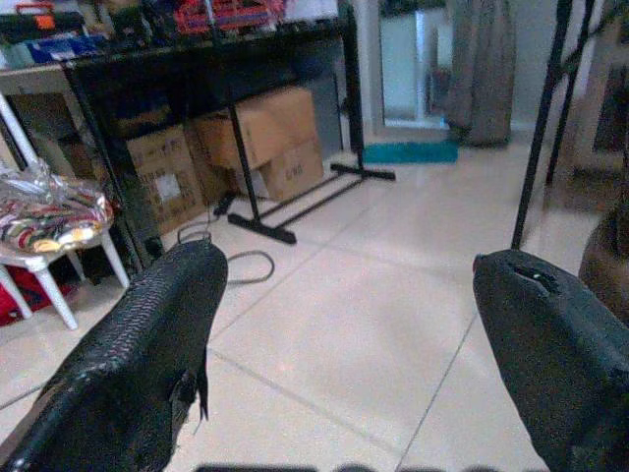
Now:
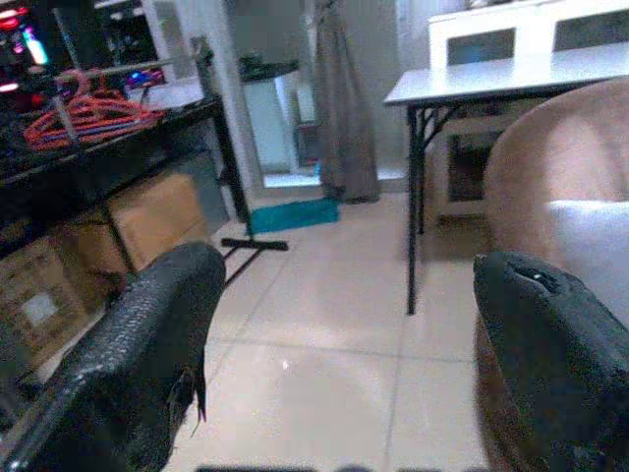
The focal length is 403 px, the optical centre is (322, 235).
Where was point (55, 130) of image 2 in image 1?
[199, 14]
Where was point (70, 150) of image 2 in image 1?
[208, 36]
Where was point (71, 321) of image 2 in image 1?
[189, 205]
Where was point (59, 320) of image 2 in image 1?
[181, 201]
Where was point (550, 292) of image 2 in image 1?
on the gripper
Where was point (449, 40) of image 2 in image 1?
out of view
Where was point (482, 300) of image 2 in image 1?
on the gripper
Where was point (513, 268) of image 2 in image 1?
on the gripper
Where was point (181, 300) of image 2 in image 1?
on the gripper
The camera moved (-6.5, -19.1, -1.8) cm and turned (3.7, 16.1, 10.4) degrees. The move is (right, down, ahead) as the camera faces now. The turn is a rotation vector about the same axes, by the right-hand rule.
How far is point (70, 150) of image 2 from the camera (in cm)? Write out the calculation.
Match in image 1: (208, 36)
Lens distortion: small
With the camera's turn undone = (208, 36) rotated by (-3.7, -16.1, -10.4) degrees = (40, 79)
Disparity in y = 79 - 150 = -71 px
Pixels from centre = 79 - 235 = -156 px
Depth = (focal length * move down - pixels from centre * move ahead) / disparity = (403 * (-19.1) - (-156) * (-1.8)) / (-71) = (-7697.3 - 280.8) / (-71) = -7978.1 / (-71) = 112.4 cm
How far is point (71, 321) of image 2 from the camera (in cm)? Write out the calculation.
Match in image 1: (189, 205)
Lens distortion: small
With the camera's turn undone = (189, 205) rotated by (-3.7, -16.1, -10.4) degrees = (46, 268)
Disparity in y = 268 - 321 = -53 px
Pixels from centre = 268 - 235 = 33 px
Depth = (focal length * move down - pixels from centre * move ahead) / disparity = (403 * (-19.1) - 33 * (-1.8)) / (-53) = (-7697.3 - (-59.4)) / (-53) = -7637.9 / (-53) = 144.1 cm
